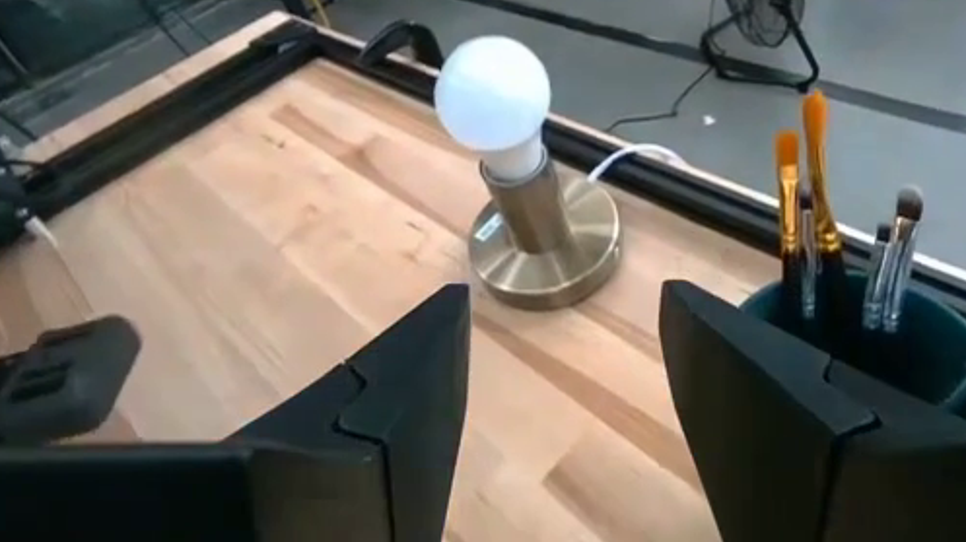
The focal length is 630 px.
For the fingertips to be even with the green cup, the arm must advance 3.2 inches.
The white bulb lamp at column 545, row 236 sits 10.4 inches from the gripper's fingertips.
To aim the arm at the green cup, jog it 5.0 inches right and 2.5 inches down.
